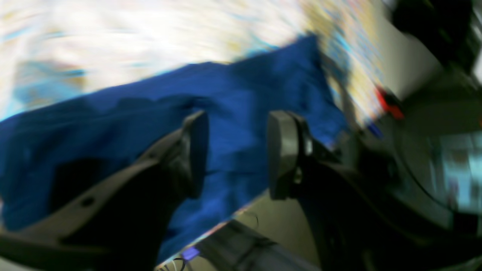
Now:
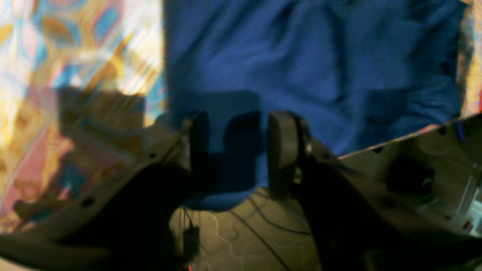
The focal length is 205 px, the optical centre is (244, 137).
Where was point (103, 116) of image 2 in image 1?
out of view
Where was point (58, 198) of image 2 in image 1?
out of view
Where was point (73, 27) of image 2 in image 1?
out of view
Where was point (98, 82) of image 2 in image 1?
out of view
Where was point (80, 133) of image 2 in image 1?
out of view
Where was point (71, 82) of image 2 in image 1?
out of view
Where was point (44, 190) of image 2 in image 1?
out of view
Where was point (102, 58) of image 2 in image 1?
out of view
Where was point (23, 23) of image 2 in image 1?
out of view
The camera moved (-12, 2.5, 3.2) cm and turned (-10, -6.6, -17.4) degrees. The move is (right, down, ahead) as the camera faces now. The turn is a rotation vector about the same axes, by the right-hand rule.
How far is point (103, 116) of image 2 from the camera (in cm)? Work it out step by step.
In image 1: out of view, so can't triangulate
Estimated depth ≈ 12.8 cm
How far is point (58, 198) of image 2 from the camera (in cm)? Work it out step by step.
In image 1: out of view, so can't triangulate
Estimated depth ≈ 12.9 cm
